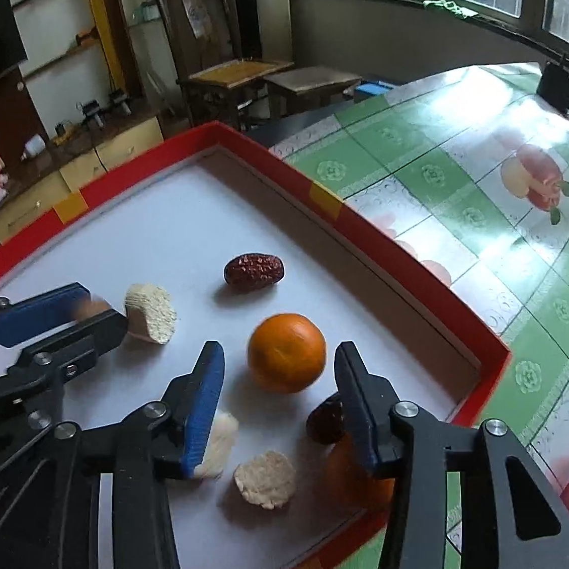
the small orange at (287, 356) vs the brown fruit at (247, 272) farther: The brown fruit
